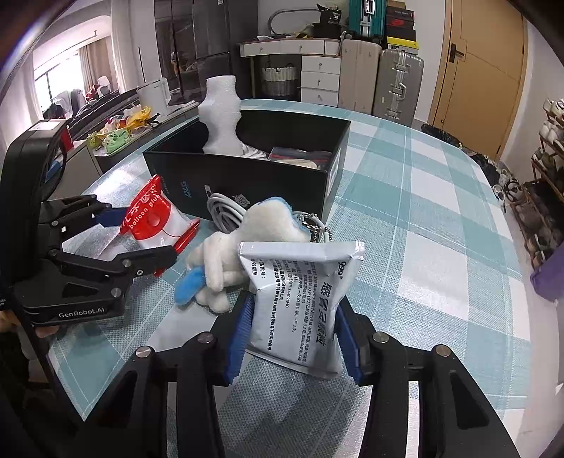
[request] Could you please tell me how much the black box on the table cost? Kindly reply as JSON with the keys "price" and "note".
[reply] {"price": null, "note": "The price of the black box can't be told from the photo."}
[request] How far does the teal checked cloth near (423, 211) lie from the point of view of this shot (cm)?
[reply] 21.5 cm
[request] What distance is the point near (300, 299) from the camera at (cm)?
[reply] 11.0 cm
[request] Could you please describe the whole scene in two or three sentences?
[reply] A table with a checked cloth holds a black open box, a soft toy and a silvery packet, with black gripper jaws in the foreground and another gripper at the left holding a red and white packet. Behind the table are suitcases, white drawers and a wooden door. Shoes sit on a rack at the right, and there is a bright window at the far left.
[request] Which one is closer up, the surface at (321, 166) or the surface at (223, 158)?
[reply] the surface at (223, 158)
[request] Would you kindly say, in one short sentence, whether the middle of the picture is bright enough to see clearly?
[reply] Yes, the middle of the picture is well lit and easy to see.
